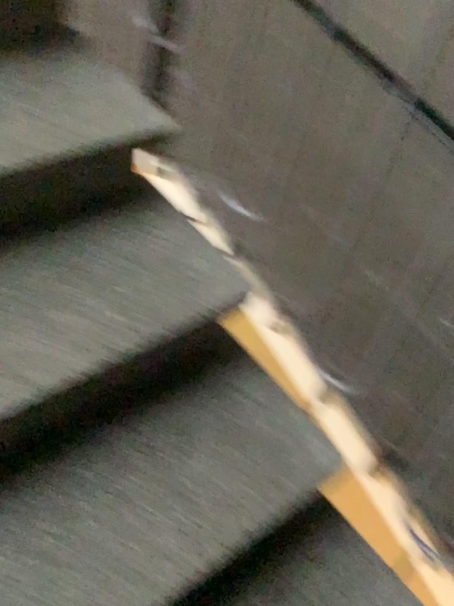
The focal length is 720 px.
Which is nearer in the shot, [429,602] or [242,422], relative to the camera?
[242,422]

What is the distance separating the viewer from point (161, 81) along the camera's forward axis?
314cm

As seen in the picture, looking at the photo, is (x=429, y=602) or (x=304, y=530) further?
(x=429, y=602)

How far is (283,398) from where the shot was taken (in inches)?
54.0

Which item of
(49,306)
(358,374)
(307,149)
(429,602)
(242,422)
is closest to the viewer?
(49,306)

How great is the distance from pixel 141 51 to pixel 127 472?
2405 millimetres

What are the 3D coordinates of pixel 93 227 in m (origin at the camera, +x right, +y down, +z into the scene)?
(-0.24, -0.13, 1.28)

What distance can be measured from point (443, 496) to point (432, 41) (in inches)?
111

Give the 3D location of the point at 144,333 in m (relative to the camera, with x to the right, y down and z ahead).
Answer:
(-0.14, 0.05, 1.19)

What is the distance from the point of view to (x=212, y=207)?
2521mm

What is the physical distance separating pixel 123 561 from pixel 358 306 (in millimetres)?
1435

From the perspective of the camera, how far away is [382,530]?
133 cm

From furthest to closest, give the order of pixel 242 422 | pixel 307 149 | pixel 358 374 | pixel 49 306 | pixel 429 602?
pixel 307 149 → pixel 358 374 → pixel 429 602 → pixel 242 422 → pixel 49 306

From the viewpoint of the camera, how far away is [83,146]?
4.03 feet

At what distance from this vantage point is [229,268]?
1331 millimetres

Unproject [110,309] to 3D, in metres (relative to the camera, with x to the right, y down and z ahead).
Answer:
(-0.19, 0.01, 1.17)

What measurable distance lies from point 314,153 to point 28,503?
2.09m

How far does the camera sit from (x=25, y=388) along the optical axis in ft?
3.52

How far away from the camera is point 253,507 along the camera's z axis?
3.90ft

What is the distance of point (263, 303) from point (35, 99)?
1.20 meters

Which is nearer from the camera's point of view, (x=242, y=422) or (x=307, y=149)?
(x=242, y=422)

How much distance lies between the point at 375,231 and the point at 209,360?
1.43 m

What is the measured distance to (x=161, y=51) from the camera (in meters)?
3.19
